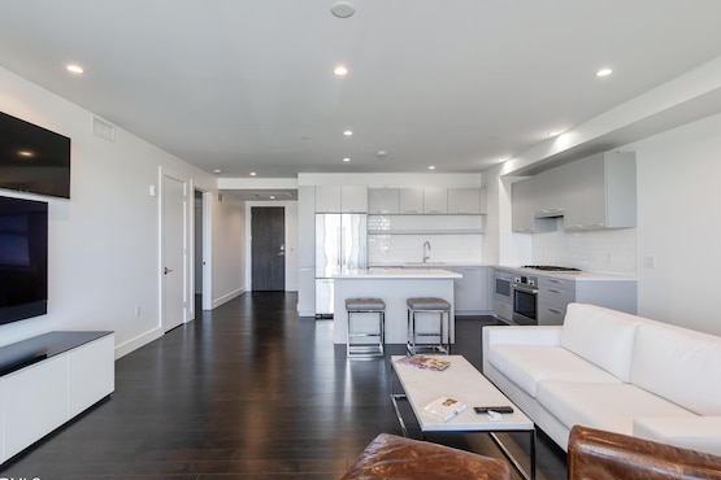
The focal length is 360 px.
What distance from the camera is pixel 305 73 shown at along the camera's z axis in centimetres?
264

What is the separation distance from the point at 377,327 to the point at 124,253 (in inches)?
120

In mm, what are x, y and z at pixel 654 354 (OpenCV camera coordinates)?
(1796, 701, 2177)

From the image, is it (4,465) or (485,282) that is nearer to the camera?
(4,465)

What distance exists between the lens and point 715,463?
1.20 meters

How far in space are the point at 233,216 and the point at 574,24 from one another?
7355 mm

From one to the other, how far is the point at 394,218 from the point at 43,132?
16.3 ft

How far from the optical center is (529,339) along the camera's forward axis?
3092mm

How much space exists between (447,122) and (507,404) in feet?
9.23

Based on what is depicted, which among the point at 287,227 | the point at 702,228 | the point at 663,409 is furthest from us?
the point at 287,227

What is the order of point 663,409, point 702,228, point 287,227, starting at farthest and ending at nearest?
point 287,227 → point 702,228 → point 663,409

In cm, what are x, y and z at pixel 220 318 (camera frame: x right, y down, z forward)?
(-235, 131, 603)

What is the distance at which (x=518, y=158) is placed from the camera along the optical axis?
5273mm

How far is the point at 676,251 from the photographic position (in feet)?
11.3

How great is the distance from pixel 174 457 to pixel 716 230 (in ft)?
14.8

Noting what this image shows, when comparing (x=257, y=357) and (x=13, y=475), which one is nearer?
(x=13, y=475)

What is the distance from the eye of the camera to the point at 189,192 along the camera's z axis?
566 cm

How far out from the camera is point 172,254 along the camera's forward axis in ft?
16.9

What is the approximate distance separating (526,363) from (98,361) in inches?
130

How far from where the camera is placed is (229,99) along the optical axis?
3107mm

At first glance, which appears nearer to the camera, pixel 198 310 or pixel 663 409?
pixel 663 409

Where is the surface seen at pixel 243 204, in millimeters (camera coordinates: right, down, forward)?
(-2897, -895, 8872)

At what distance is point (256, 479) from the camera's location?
2.01 metres
